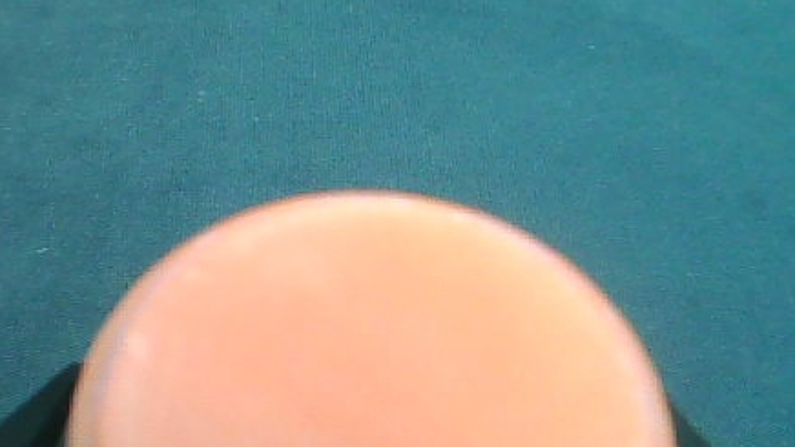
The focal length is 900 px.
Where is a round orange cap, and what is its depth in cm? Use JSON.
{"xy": [372, 405], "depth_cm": 7.7}
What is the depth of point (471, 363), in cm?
8.1
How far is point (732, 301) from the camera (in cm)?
42.8
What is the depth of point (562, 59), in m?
0.54
